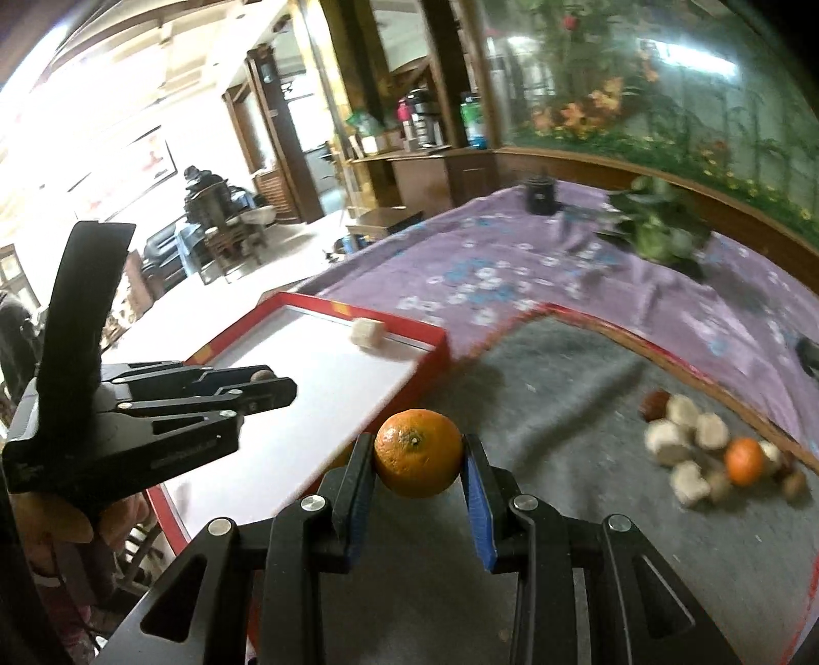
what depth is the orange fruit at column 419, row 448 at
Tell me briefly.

Roughly 4.1 in.

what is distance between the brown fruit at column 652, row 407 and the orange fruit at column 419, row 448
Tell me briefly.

Roughly 7.1 in.

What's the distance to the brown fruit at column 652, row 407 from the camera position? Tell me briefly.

Around 6.9 in.

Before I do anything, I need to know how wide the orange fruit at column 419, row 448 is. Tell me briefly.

roughly 1.2 in

